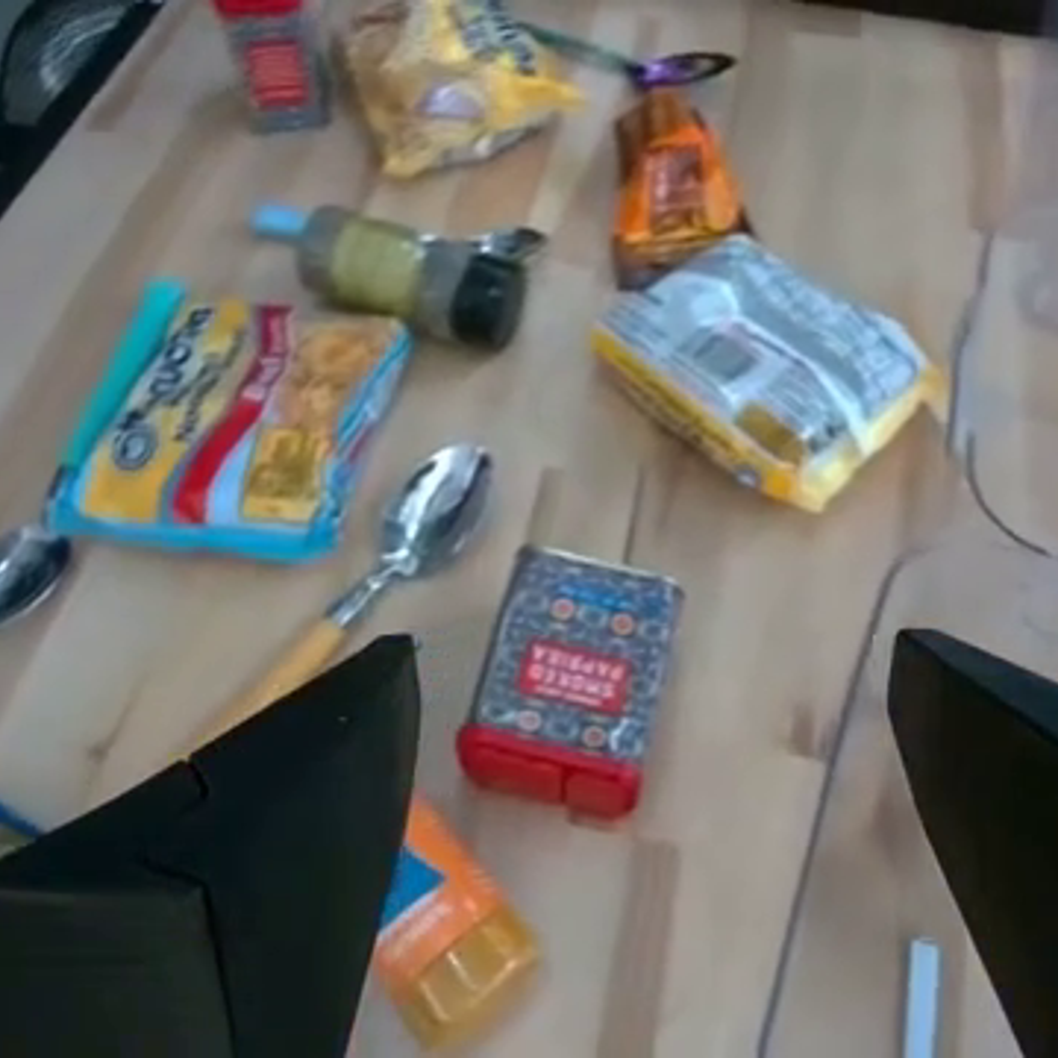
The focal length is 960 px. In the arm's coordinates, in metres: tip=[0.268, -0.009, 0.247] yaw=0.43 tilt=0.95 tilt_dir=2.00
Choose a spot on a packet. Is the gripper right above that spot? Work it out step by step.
Packet: at (771, 368)
Spot straight below the gripper: (609, 996)
Error right in the image ≈ 0.071 m
Error up in the image ≈ 0.241 m
Image right, in the arm's axes = (cos(yaw), sin(yaw)) = (cos(0.43), sin(0.43)) = (0.909, 0.417)
Image up, in the arm's axes = (-sin(yaw), cos(yaw)) = (-0.417, 0.909)
Move = error right × image right + error up × image up = 0.071 × (0.909, 0.417) + 0.241 × (-0.417, 0.909) = (-0.036, 0.249) m
Target = tip + move = (0.268, -0.009) + (-0.036, 0.249) = (0.232, 0.240) m
Distance to move = √((-0.036)² + 0.249²) = 0.252 m
Lined up (within 0.02 m)? 0.252 ≥ 0.02, so no
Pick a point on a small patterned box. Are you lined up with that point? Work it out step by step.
Small patterned box: at (562, 721)
Spot straight below the gripper: (609, 996)
Error right in the image ≈ -0.017 m
Error up in the image ≈ 0.079 m
Image right, in the arm's axes = (cos(yaw), sin(yaw)) = (cos(0.43), sin(0.43)) = (0.909, 0.417)
Image up, in the arm's axes = (-sin(yaw), cos(yaw)) = (-0.417, 0.909)
Move = error right × image right + error up × image up = -0.017 × (0.909, 0.417) + 0.079 × (-0.417, 0.909) = (-0.048, 0.065) m
Target = tip + move = (0.268, -0.009) + (-0.048, 0.065) = (0.220, 0.056) m
Distance to move = √((-0.048)² + 0.065²) = 0.081 m
Lined up (within 0.02 m)? 0.081 ≥ 0.02, so no
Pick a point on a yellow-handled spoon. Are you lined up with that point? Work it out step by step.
Yellow-handled spoon: at (436, 512)
Spot straight below the gripper: (609, 996)
Error right in the image ≈ -0.072 m
Error up in the image ≈ 0.179 m
Image right, in the arm's axes = (cos(yaw), sin(yaw)) = (cos(0.43), sin(0.43)) = (0.909, 0.417)
Image up, in the arm's axes = (-sin(yaw), cos(yaw)) = (-0.417, 0.909)
Move = error right × image right + error up × image up = -0.072 × (0.909, 0.417) + 0.179 × (-0.417, 0.909) = (-0.140, 0.133) m
Target = tip + move = (0.268, -0.009) + (-0.140, 0.133) = (0.128, 0.124) m
Distance to move = √((-0.140)² + 0.133²) = 0.193 m
Lined up (within 0.02 m)? 0.193 ≥ 0.02, so no
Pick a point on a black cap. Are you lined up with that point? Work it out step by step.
Black cap: at (489, 295)
Spot straight below the gripper: (609, 996)
Error right in the image ≈ -0.054 m
Error up in the image ≈ 0.285 m
Image right, in the arm's axes = (cos(yaw), sin(yaw)) = (cos(0.43), sin(0.43)) = (0.909, 0.417)
Image up, in the arm's axes = (-sin(yaw), cos(yaw)) = (-0.417, 0.909)
Move = error right × image right + error up × image up = -0.054 × (0.909, 0.417) + 0.285 × (-0.417, 0.909) = (-0.168, 0.237) m
Target = tip + move = (0.268, -0.009) + (-0.168, 0.237) = (0.100, 0.228) m
Distance to move = √((-0.168)² + 0.237²) = 0.291 m
Lined up (within 0.02 m)? 0.291 ≥ 0.02, so no
